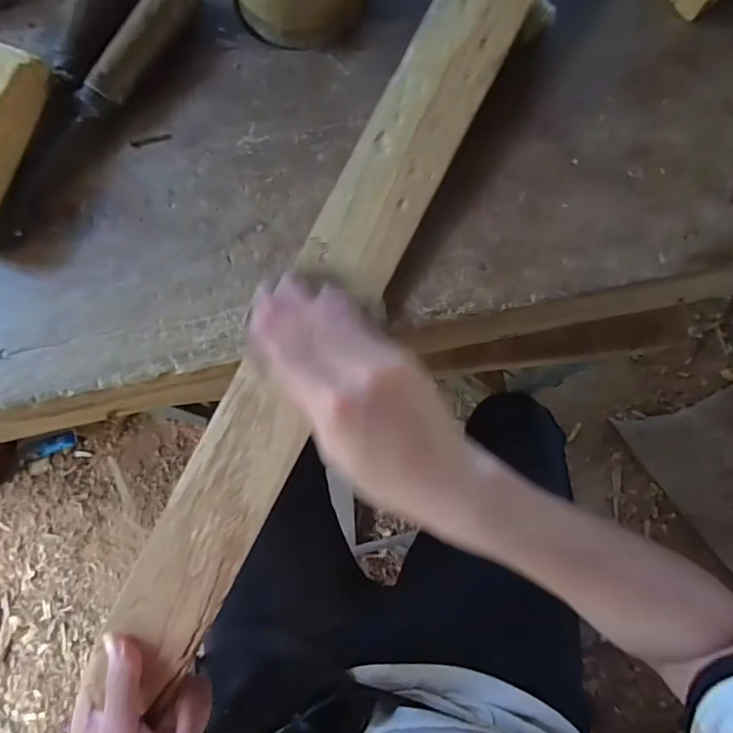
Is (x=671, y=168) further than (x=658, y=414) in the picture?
No

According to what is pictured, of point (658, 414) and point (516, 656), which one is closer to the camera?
point (516, 656)

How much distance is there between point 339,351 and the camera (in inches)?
11.84

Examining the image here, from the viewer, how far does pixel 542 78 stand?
384mm

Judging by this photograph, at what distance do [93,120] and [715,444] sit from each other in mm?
1203

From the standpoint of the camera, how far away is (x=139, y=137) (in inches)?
14.42

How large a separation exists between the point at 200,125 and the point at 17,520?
42.41 inches

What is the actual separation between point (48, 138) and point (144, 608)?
329mm

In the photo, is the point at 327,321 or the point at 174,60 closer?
the point at 327,321

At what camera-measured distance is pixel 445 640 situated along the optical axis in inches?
20.46

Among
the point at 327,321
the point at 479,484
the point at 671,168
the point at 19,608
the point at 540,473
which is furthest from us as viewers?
the point at 19,608

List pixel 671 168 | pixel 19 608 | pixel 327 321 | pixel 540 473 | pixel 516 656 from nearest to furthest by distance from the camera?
pixel 327 321
pixel 671 168
pixel 516 656
pixel 540 473
pixel 19 608

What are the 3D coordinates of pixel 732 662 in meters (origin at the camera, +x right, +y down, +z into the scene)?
(0.227, 0.184, 0.297)

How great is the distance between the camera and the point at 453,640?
0.519 metres

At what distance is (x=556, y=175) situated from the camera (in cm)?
37.3

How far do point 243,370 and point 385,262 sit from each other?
0.121 m

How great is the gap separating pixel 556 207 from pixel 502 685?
16.23 inches

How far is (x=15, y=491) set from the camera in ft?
3.521

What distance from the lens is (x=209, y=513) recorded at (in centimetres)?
32.2

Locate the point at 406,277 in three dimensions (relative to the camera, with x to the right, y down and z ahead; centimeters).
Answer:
(2.7, -6.1, 35.0)

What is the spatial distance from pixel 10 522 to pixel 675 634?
4.117 feet

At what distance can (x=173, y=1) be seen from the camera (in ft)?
1.189

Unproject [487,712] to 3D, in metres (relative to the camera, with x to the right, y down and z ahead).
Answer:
(0.106, 0.303, 0.417)
